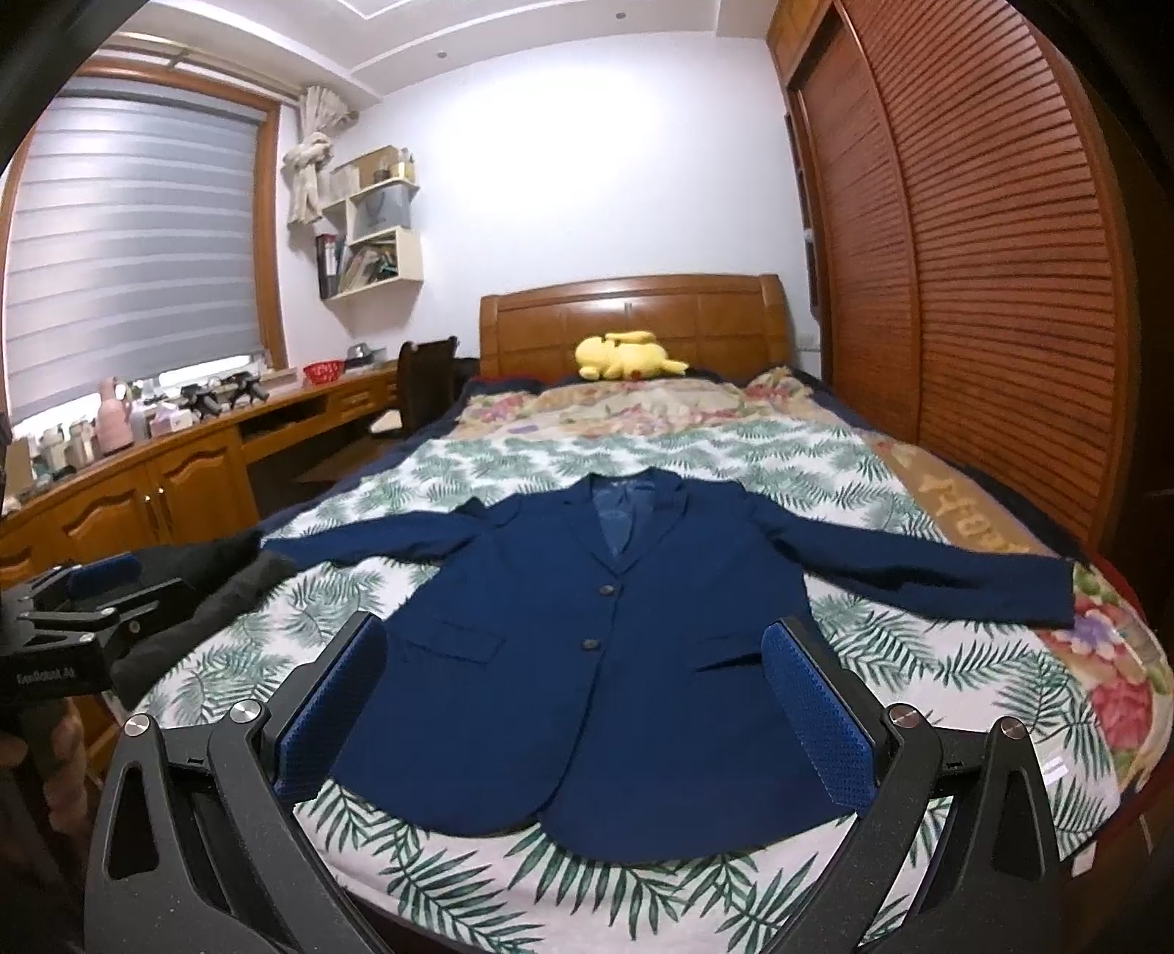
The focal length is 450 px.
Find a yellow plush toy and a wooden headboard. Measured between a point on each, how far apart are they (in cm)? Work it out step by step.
Yellow plush toy: at (629, 356), depth ≈ 179.6 cm
Wooden headboard: at (715, 323), depth ≈ 186.8 cm
Gap across the image ≈ 45.0 cm
Depth gap = 186.8 − 179.6 = 7.2 cm
Total distance = √(gap across the image² + depth gap²) = √(45.0² + 7.2²) = 45.6 cm
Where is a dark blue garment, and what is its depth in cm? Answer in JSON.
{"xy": [564, 680], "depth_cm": 37.7}
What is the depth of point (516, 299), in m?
2.052
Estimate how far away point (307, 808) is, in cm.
22.8
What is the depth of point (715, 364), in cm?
188.1
